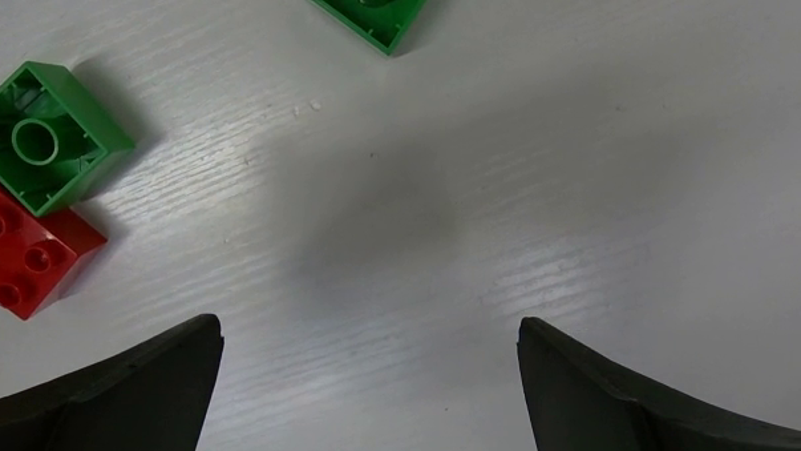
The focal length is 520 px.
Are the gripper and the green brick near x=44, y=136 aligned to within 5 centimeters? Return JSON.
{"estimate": false}
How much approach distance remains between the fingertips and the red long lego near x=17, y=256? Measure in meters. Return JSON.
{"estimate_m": 0.023}
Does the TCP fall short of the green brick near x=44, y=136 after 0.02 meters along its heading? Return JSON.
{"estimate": true}
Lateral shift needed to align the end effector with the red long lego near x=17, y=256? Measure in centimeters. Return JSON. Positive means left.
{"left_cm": 11.0}
